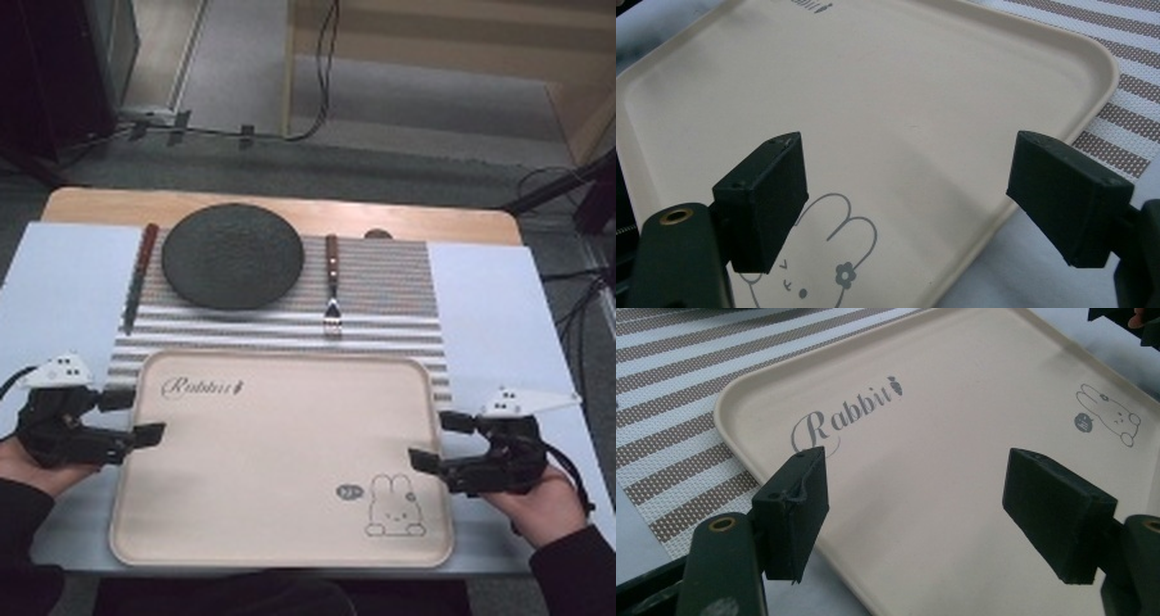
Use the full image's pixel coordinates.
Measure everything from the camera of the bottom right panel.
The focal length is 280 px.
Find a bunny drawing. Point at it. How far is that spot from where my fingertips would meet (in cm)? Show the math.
Where the fingertips would meet: pixel (913, 467), depth ≈ 11.2 cm
Bunny drawing: pixel (1110, 414), depth ≈ 29.0 cm
Forward = object depth − fingertip depth = 29.0 − 11.2 = 17.8 cm
Right of the fingertips ≈ 22.4 cm
Down from the fingertips ≈ -5.1 cm
Total distance = √(forward² + right² + down²) = √(17.8² + 22.4² + (-5.1)²) = 29.1 cm
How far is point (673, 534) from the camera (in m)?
0.124
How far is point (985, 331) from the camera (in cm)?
30.8
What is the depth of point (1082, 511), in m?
0.069
